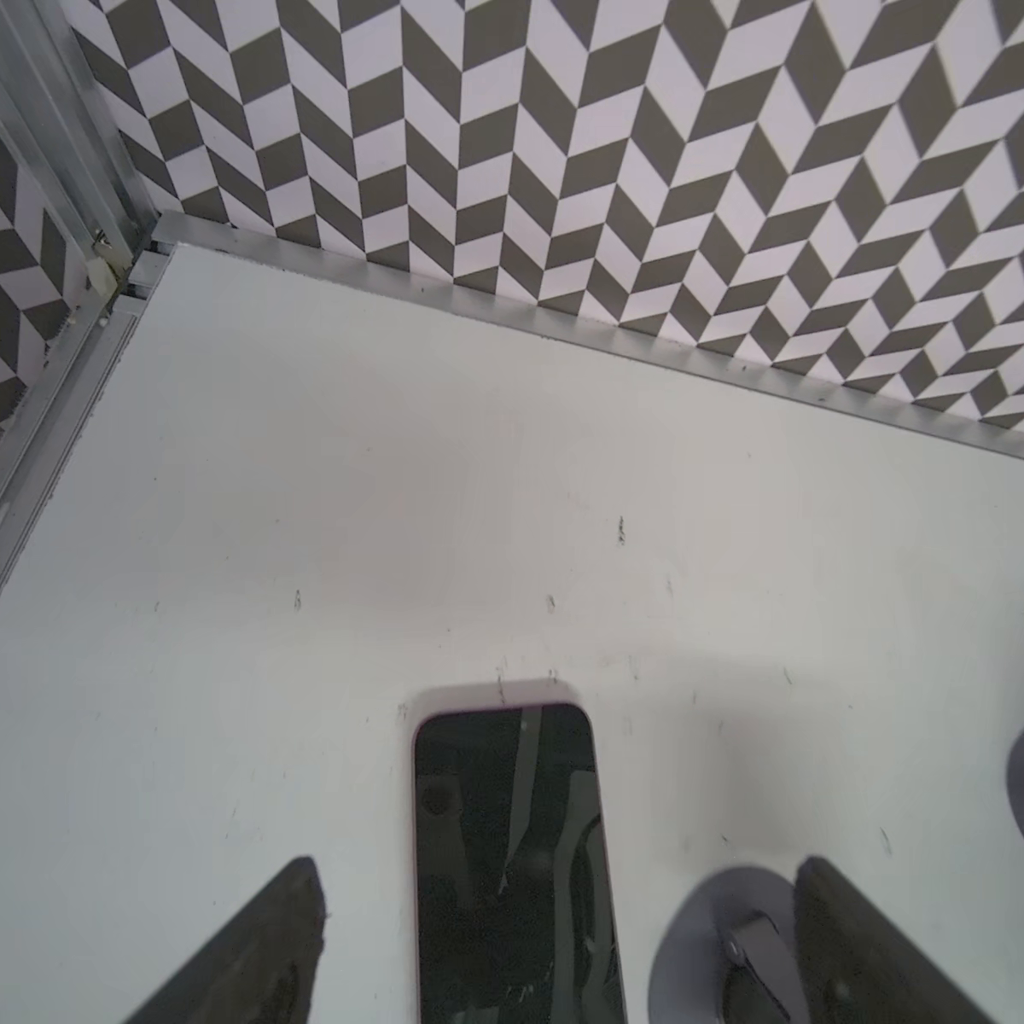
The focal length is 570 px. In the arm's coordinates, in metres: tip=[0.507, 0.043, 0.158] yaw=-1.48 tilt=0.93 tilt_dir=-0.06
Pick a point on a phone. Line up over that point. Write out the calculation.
Phone: at (509, 842)
Going straight down, the gripper lands at: (459, 852)
Error right in the picture ≈ 0.019 m
Error up in the picture ≈ 0.003 m
Picture right, in the arm's axes = (cos(yaw), sin(yaw)) = (cos(-1.48), sin(-1.48)) = (0.091, -0.996)
Picture up, in the arm's axes = (-sin(yaw), cos(yaw)) = (0.996, 0.091)
Move = error right · picture right + error up · picture up = 0.019 · (0.091, -0.996) + 0.003 · (0.996, 0.091) = (0.005, -0.019) m
Goal = tip + move = (0.507, 0.043) + (0.005, -0.019) = (0.512, 0.024) m
Length of the move = √(0.005² + (-0.019)²) = 0.01965 m
Lined up to begin with (within 0.02 m)? 0.01965 < 0.02, so yes
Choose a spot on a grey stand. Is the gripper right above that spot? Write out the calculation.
Grey stand: at (690, 922)
Going straight down, the gripper lands at: (459, 852)
Error right in the picture ≈ 0.094 m
Error up in the picture ≈ -0.024 m
Picture right, in the arm's axes = (cos(yaw), sin(yaw)) = (cos(-1.48), sin(-1.48)) = (0.091, -0.996)
Picture up, in the arm's axes = (-sin(yaw), cos(yaw)) = (0.996, 0.091)
Move = error right · picture right + error up · picture up = 0.094 · (0.091, -0.996) + (-0.024) · (0.996, 0.091) = (-0.015, -0.096) m
Goal = tip + move = (0.507, 0.043) + (-0.015, -0.096) = (0.492, -0.053) m
Length of the move = √((-0.015)² + (-0.096)²) = 0.097 m
Lined up (within 0.02 m)? 0.097 ≥ 0.02, so no
